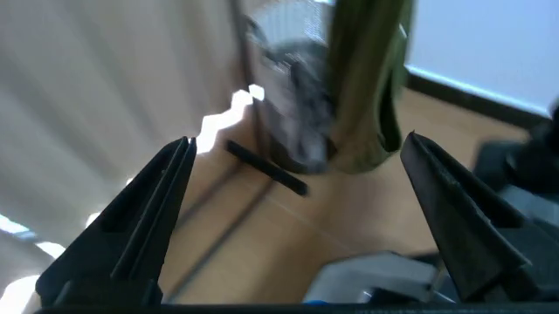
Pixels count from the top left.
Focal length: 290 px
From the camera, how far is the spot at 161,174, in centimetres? ~19.3 cm
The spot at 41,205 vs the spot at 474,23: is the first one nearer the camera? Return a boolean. True
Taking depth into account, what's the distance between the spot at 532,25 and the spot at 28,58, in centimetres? ~142.3 cm
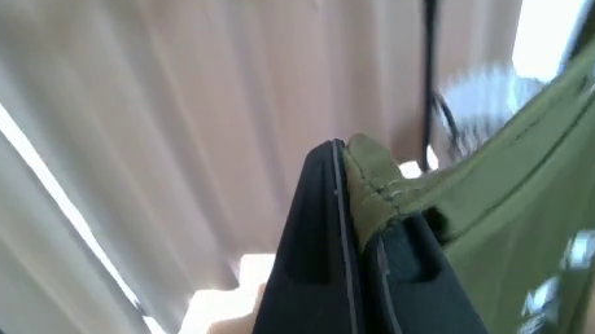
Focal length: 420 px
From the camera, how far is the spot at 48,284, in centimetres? ~84.9 cm
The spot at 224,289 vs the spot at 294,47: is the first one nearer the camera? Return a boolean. False
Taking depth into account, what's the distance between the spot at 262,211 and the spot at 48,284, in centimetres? ~47.6 cm
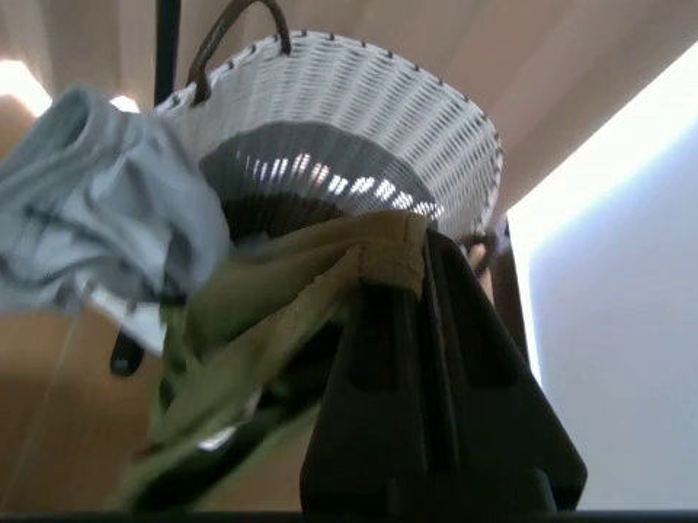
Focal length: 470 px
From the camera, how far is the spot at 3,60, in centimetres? ~82.9 cm
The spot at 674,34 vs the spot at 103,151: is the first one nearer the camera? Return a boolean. False
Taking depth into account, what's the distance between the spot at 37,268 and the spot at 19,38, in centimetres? ~66.6 cm
